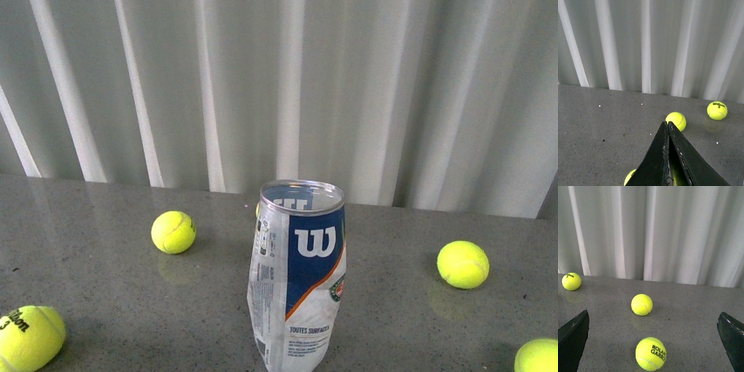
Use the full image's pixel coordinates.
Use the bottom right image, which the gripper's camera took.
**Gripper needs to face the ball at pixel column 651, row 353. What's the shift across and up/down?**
To face the ball at pixel column 651, row 353 head-on, the hand should translate 0.017 m right and 0.206 m down.

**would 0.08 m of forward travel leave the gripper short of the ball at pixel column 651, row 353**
Yes.

